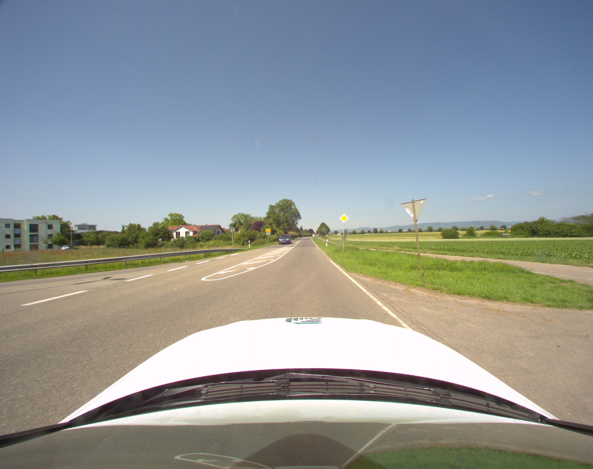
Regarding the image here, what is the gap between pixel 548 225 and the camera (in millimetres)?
58770

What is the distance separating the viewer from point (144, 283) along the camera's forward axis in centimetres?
813

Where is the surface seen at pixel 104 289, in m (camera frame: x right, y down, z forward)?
(-6.69, 1.89, 7.56)

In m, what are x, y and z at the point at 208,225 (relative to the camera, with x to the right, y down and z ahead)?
(-30.43, -2.53, 73.49)

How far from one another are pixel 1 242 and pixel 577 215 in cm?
15046

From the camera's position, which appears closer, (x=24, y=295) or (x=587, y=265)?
(x=24, y=295)

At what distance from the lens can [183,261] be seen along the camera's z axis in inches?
658

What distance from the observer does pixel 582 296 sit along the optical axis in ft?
17.6

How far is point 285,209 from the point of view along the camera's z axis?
262ft

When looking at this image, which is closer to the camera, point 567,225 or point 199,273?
point 199,273

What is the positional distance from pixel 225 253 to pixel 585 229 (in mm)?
85554

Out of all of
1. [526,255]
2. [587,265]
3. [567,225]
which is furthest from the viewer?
[567,225]

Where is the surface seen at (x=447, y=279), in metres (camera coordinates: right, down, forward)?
(5.16, 1.62, 7.81)

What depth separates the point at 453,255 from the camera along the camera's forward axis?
18.5m

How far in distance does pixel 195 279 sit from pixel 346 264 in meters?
6.72

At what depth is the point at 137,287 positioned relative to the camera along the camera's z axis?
761 cm

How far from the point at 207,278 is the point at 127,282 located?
336 centimetres

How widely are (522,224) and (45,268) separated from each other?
9676cm

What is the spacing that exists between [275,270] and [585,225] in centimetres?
8598

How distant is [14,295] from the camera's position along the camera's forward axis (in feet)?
23.4

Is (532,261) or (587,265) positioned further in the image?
(532,261)

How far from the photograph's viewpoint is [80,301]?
591 cm

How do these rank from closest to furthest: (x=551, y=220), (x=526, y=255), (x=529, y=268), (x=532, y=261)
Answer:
(x=529, y=268)
(x=532, y=261)
(x=526, y=255)
(x=551, y=220)
